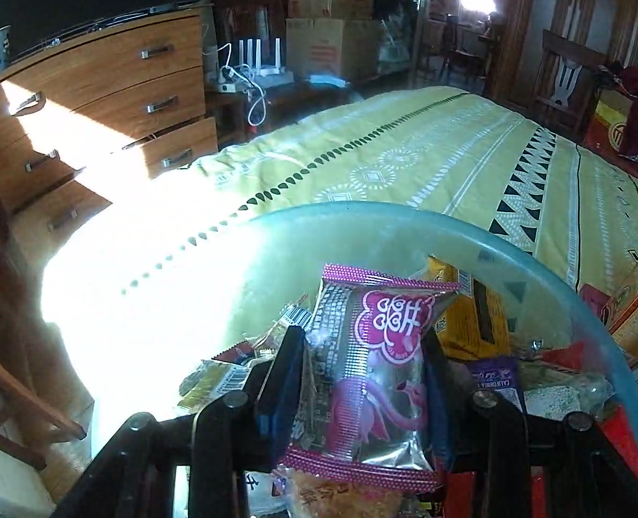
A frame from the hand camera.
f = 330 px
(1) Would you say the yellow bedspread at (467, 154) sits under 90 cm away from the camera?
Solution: Yes.
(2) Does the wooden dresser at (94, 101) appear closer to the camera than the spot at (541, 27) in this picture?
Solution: Yes.
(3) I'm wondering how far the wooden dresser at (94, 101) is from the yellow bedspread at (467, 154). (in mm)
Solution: Approx. 1000 mm.
